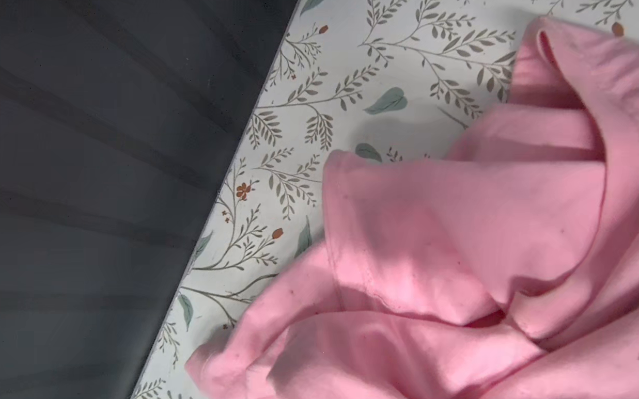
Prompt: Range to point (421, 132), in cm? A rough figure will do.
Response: 25 cm.

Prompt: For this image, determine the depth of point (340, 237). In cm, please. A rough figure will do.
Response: 21 cm.

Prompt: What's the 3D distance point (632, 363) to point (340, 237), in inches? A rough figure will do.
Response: 6 in.

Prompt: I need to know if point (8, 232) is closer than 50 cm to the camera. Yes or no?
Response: Yes.

